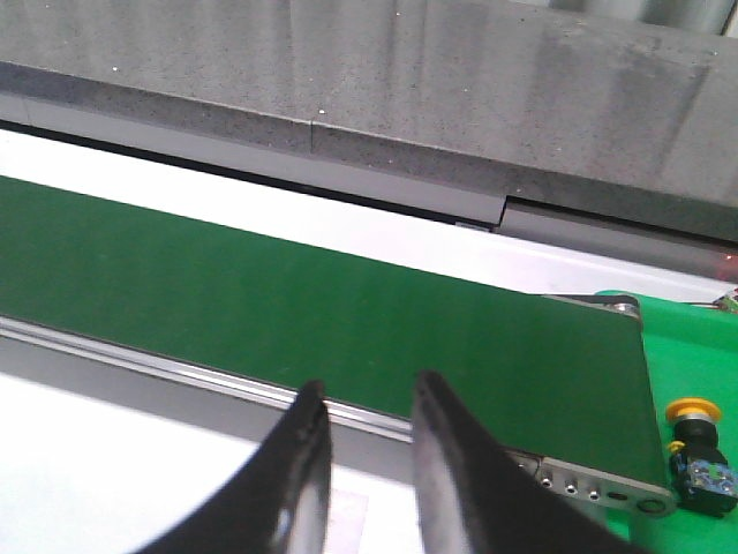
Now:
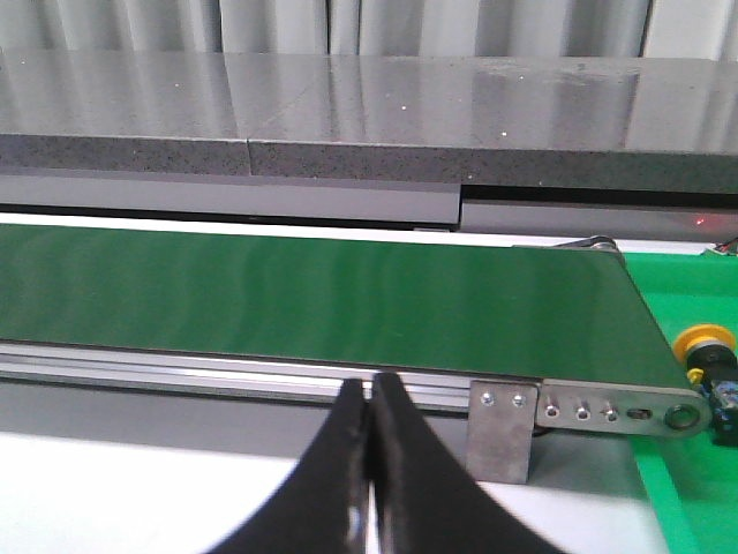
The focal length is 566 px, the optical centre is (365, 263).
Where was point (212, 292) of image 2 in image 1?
[274, 312]
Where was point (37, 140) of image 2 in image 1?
[111, 88]
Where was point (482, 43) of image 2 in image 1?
out of view
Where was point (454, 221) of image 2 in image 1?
[495, 221]
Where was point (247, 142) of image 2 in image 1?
[311, 124]
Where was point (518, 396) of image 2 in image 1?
[521, 464]
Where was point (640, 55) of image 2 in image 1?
[723, 32]
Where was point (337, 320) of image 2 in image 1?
[379, 362]
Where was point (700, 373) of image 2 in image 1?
[681, 446]
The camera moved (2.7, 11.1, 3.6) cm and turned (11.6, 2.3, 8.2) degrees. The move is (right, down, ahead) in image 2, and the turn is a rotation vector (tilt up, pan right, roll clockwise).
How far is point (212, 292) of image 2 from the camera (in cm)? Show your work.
Match in image 1: (274, 312)
Lens distortion: small
With the camera's turn undone = (274, 312) rotated by (-11.6, -2.3, -8.2) degrees = (263, 447)
Parallax in y = 447 - 292 = 155 px
Pixels from centre = 447 - 263 = 184 px
Depth = (focal length * move down - pixels from centre * move ahead) / parallax = (566 * 11.1 - 184 * 3.6) / 155 = (6282.6 - 662.4) / 155 = 5620.2 / 155 = 36.3 cm
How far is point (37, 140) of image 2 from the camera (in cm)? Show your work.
Match in image 1: (111, 88)
Lens distortion: small
With the camera's turn undone = (111, 88) rotated by (-11.6, -2.3, -8.2) degrees = (78, 244)
Parallax in y = 244 - 140 = 104 px
Pixels from centre = 244 - 263 = -19 px
Depth = (focal length * move down - pixels from centre * move ahead) / parallax = (566 * 11.1 - (-19) * 3.6) / 104 = (6282.6 - (-68.4)) / 104 = 6351 / 104 = 61.1 cm
